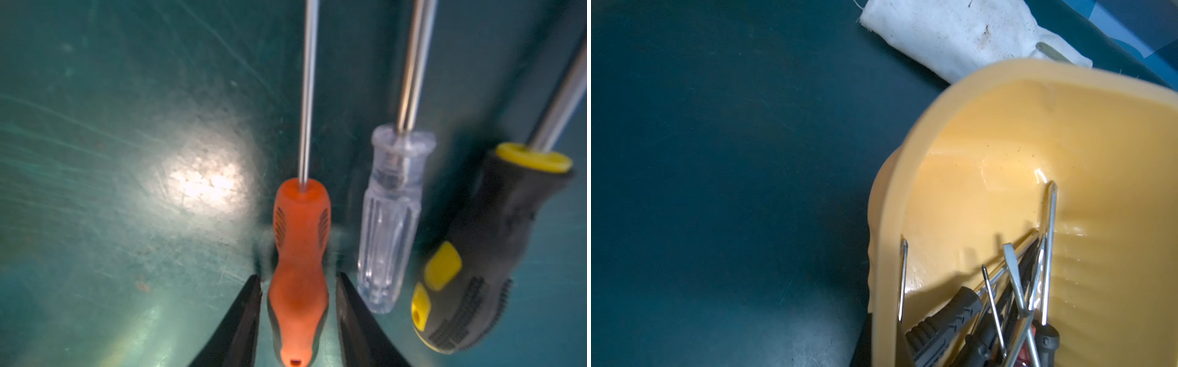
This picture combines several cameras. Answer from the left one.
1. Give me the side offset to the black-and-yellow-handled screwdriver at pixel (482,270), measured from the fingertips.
5.9 centimetres right to line up with the black-and-yellow-handled screwdriver at pixel (482,270).
